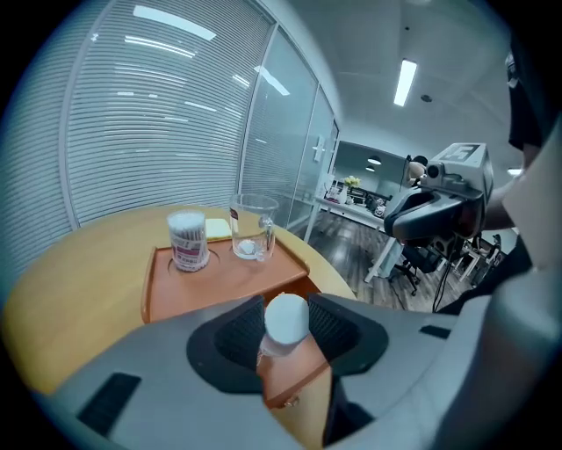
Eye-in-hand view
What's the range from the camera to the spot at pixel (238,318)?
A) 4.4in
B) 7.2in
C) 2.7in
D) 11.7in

C) 2.7in

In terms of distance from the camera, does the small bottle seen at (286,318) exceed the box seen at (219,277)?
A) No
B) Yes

A) No

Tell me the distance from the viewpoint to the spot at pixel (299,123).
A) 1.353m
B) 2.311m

A) 1.353m

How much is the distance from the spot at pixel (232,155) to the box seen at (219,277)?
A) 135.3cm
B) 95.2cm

B) 95.2cm

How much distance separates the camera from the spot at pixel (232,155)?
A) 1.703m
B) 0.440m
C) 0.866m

C) 0.866m

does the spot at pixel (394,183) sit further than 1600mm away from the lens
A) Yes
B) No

A) Yes

